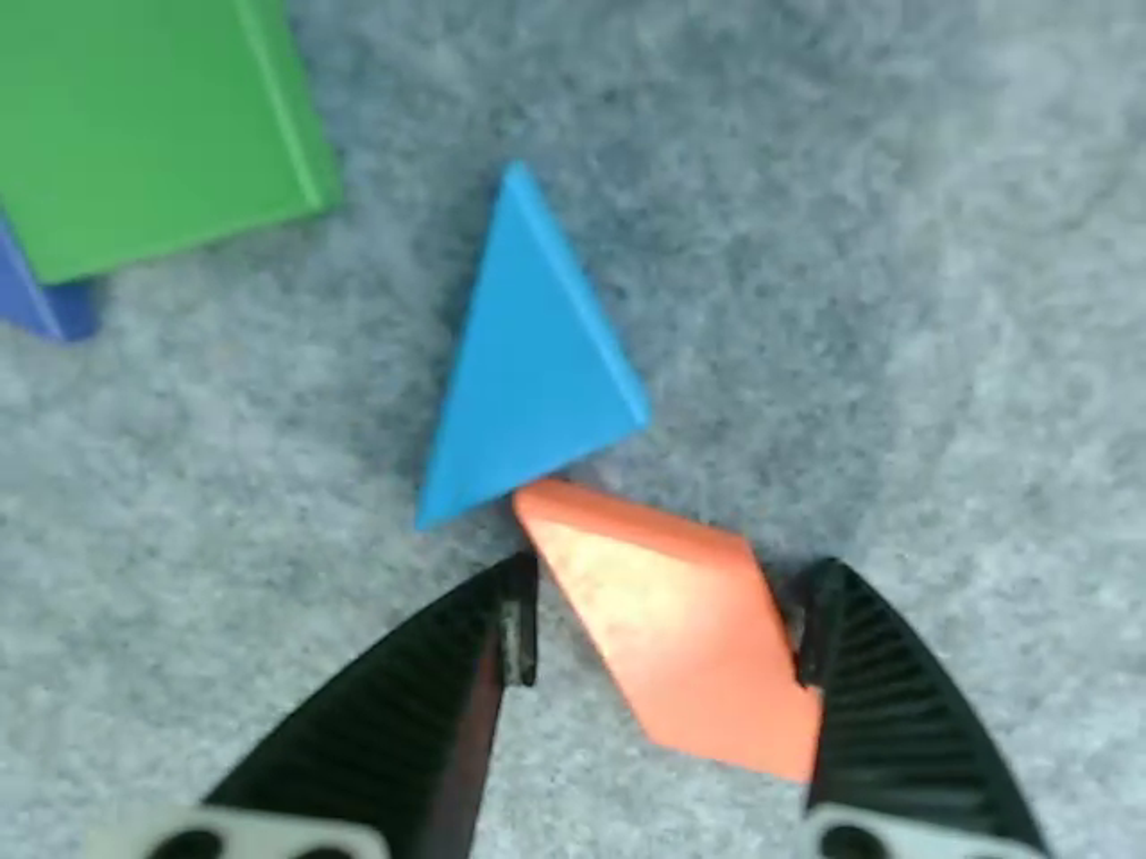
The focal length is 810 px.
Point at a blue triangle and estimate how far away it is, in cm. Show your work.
Pixel: (543, 392)
Edges: (461, 344), (643, 391)
Span in the image = sqrt((643 - 461)**2 + (391 - 344)**2) = 188 px
Actual span ~ 2.3 cm
Distance from the camera = focal length * actual span / span in the image = 810 * 2.3 / 188 = 9.9 cm
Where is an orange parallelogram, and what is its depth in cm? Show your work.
Pixel: (670, 595)
Edges: (608, 667), (763, 576)
Span in the image = sqrt((763 - 608)**2 + (667 - 576)**2) = 180 px
Actual span ~ 2.6 cm
Distance from the camera = focal length * actual span / span in the image = 810 * 2.6 / 180 = 11.7 cm
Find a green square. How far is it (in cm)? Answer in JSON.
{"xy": [162, 129], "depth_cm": 8.4}
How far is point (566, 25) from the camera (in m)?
0.090
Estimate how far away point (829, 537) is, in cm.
11.6
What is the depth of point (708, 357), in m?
0.105
